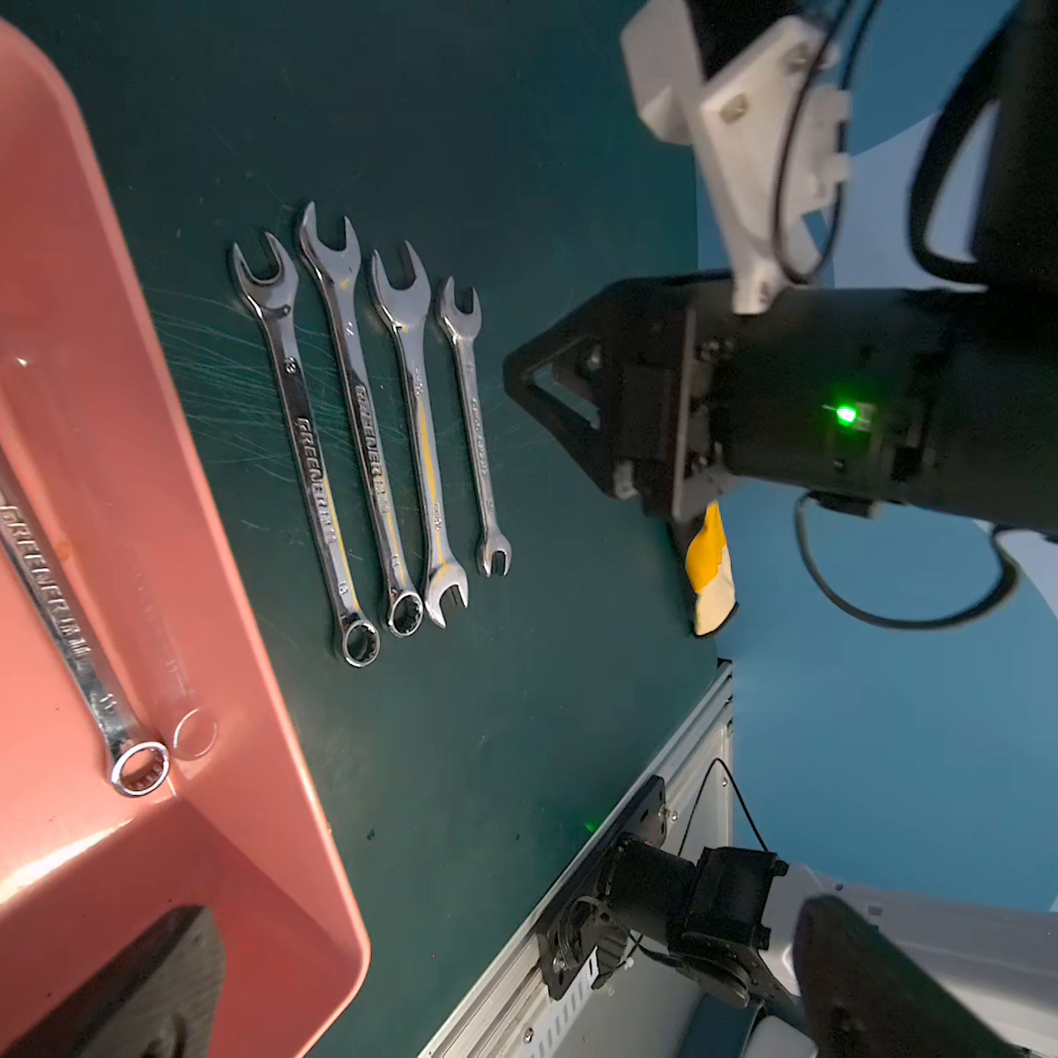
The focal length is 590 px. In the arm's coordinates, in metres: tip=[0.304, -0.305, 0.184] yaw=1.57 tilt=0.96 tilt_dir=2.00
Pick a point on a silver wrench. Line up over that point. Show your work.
Silver wrench: pixel (13, 540)
Where the gripper would land: (121, 675)
Gap right in the image ≈ -0.024 m
Gap up in the image ≈ 0.044 m
Image right, in the arm's axes = (cos(yaw), sin(yaw)) = (cos(1.57), sin(1.57)) = (0.001, 1.000)
Image up, in the arm's axes = (-sin(yaw), cos(yaw)) = (-1.000, 0.001)
Move = gap right × image right + gap up × image up = -0.024 × (0.001, 1.000) + 0.044 × (-1.000, 0.001) = (-0.044, -0.024) m
Goal = tip + move = (0.304, -0.305) + (-0.044, -0.024) = (0.260, -0.329) m
Length of the move = √((-0.044)² + (-0.024)²) = 0.050 m
Lined up already (within 0.02 m)? 0.050 ≥ 0.02, so no
